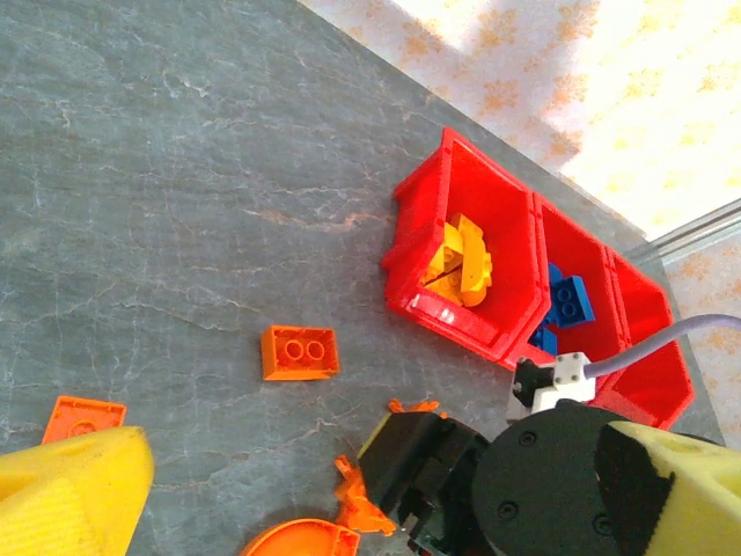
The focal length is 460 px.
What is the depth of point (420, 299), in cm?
36.4
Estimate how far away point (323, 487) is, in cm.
29.3
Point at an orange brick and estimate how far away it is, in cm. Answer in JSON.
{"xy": [296, 353], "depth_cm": 30.5}
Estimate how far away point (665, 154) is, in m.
0.709
